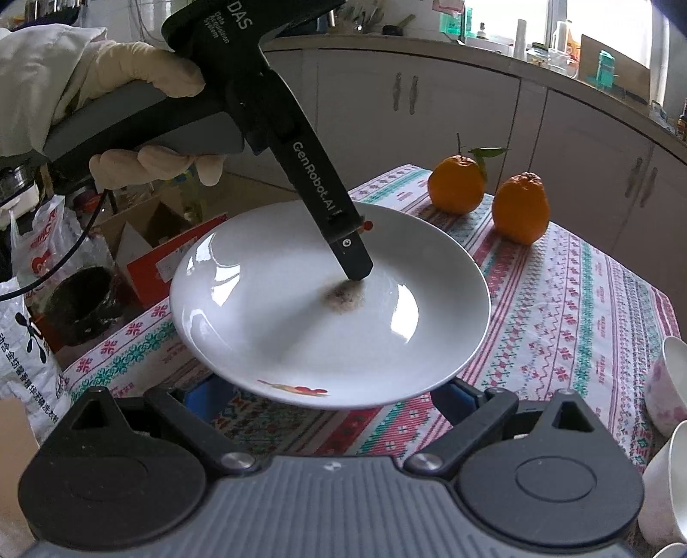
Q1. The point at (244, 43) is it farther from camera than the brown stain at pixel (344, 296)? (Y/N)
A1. N

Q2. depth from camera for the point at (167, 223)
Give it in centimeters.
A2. 95.6

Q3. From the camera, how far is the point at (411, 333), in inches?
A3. 6.1

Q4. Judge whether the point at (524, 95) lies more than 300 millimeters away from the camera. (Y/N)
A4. Y

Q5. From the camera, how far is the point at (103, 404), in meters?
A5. 0.067

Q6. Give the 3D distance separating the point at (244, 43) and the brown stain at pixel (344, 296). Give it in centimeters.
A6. 13.6

